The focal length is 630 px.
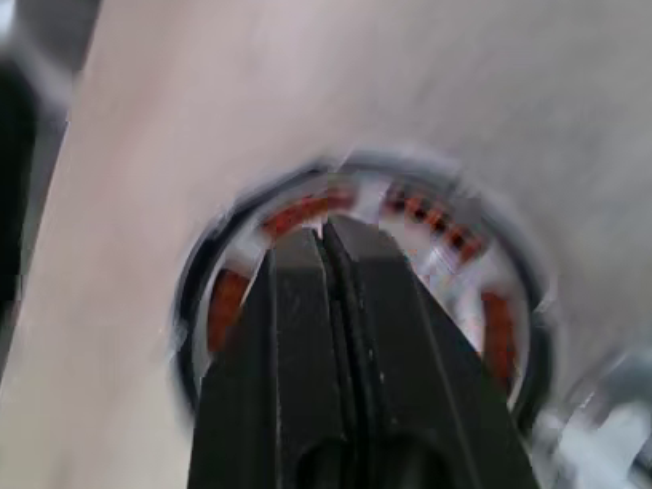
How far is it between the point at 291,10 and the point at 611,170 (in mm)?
119

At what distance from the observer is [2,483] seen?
0.177 metres

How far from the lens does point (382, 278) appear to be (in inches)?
2.94

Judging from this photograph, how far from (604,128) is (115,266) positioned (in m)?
0.155

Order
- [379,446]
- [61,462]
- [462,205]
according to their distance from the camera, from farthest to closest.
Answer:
[61,462], [462,205], [379,446]

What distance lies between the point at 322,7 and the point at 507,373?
14.6 centimetres

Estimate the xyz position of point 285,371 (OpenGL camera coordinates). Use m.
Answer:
(-0.004, -0.012, -0.063)

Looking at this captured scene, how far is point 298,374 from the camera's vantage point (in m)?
0.063

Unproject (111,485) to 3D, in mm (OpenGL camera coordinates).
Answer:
(-59, -66, -174)

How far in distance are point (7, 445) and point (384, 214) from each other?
132mm

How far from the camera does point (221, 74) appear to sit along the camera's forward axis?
8.50 inches

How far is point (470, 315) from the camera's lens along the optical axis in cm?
13.8

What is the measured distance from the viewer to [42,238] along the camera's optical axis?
0.201 meters

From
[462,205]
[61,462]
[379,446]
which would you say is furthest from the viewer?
[61,462]

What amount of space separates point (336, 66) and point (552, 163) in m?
0.076

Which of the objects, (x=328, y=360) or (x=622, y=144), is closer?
(x=328, y=360)

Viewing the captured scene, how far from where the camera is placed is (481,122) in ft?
0.655

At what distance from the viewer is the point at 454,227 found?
0.137 meters

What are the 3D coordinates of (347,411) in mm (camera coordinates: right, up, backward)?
(2, -16, -64)

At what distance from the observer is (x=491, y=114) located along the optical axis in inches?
7.88

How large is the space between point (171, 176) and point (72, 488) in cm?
9.7

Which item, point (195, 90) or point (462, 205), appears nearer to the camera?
point (462, 205)
